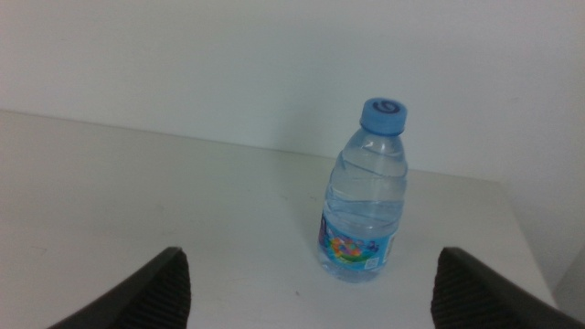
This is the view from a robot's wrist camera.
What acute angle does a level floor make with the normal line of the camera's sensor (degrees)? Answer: 35°.
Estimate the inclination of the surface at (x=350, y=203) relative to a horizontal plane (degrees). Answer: 82°.
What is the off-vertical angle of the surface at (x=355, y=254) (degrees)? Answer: 0°.
